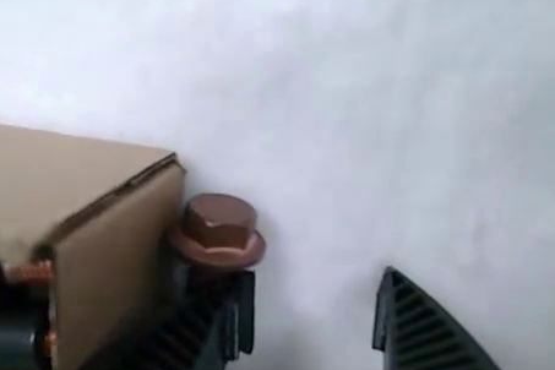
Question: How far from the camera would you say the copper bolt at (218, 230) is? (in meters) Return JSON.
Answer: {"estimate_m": 0.114}

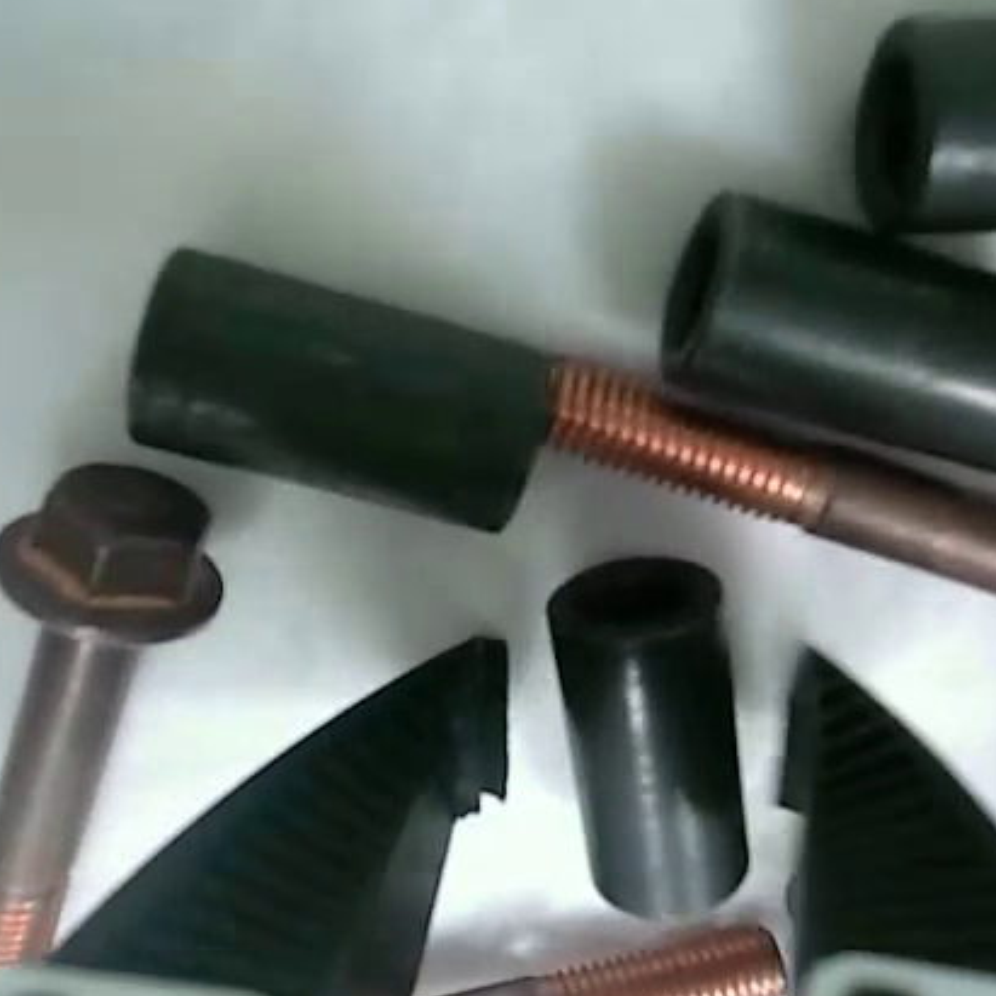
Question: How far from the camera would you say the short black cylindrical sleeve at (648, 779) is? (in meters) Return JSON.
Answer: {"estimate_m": 0.105}

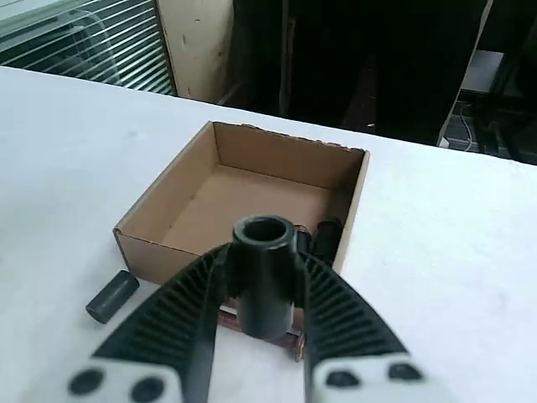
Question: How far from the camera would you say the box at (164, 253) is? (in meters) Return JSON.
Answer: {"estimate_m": 0.258}

